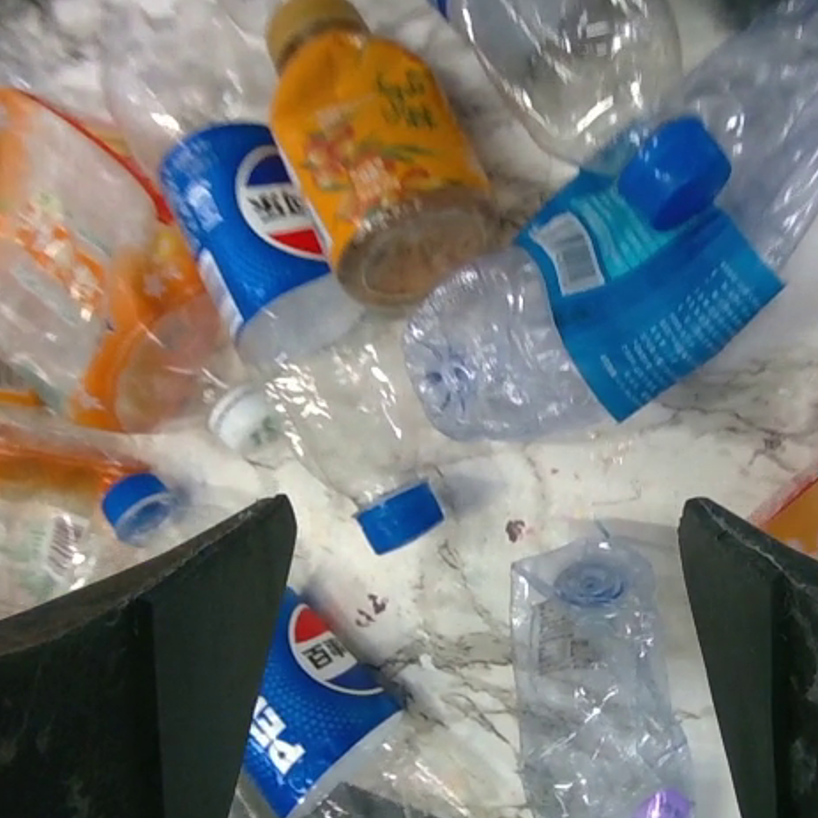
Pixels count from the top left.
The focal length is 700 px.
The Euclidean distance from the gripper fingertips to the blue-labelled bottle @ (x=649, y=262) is 0.12 m.
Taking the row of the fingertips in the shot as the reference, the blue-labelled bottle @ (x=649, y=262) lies above it.
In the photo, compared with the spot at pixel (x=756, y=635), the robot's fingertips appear higher.
